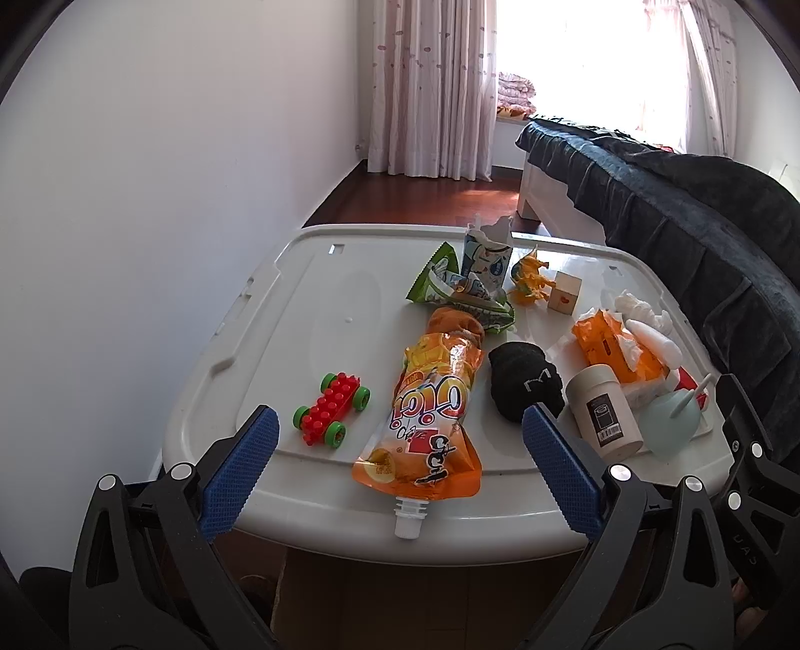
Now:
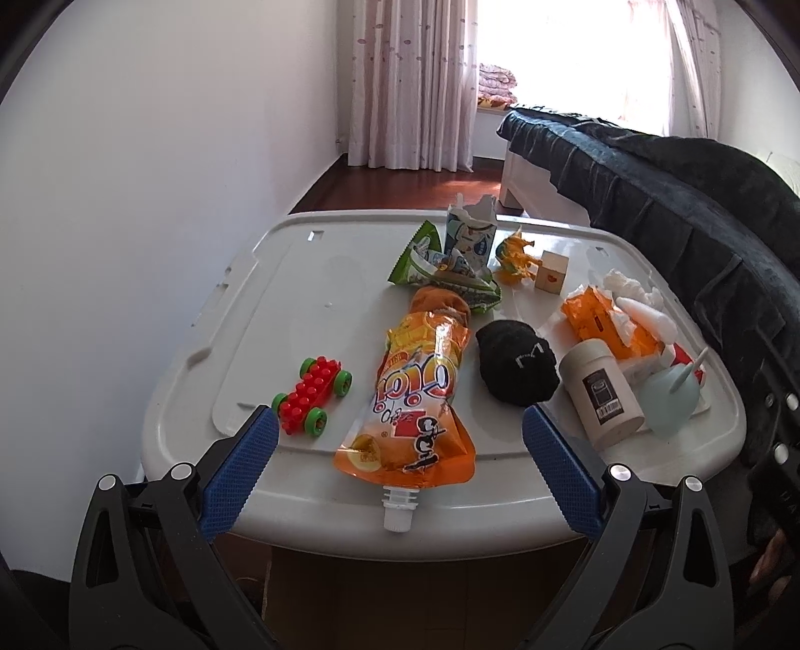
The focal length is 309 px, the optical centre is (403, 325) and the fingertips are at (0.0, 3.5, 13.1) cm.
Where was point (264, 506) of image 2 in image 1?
[280, 510]
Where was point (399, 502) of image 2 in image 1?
[410, 511]
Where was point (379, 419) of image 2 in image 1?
[395, 435]
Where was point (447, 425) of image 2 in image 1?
[457, 444]
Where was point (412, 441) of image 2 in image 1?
[425, 457]
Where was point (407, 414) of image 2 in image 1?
[420, 432]
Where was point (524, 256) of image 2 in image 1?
[539, 278]
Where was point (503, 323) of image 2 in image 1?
[515, 345]
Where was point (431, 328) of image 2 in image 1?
[446, 349]
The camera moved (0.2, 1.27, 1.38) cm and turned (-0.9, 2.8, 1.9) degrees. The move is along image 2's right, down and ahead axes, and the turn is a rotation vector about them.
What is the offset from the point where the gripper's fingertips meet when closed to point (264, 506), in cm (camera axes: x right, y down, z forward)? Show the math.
Same point in image 1: (280, 510)
Lens distortion: too large to triangulate
Depth by eye ≈ 15.6 cm
Right of the camera ≈ -8.8 cm
Down from the camera ≈ 11.5 cm
From the fingertips = (right, down, depth) - fingertips = (-8.8, 11.5, 15.6) - (0.0, 3.5, 13.1) = (-8.8, 8.0, 2.5) cm
Between the fingers? no
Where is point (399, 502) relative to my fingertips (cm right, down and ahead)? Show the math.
Same point in image 1: (410, 511)
Lens distortion: too large to triangulate
Depth by eye ≈ 15.1 cm
Right of the camera ≈ -0.2 cm
Down from the camera ≈ 9.8 cm
From the fingertips = (right, down, depth) - fingertips = (-0.2, 9.8, 15.1) - (0.0, 3.5, 13.1) = (-0.2, 6.3, 2.0) cm
Between the fingers? no
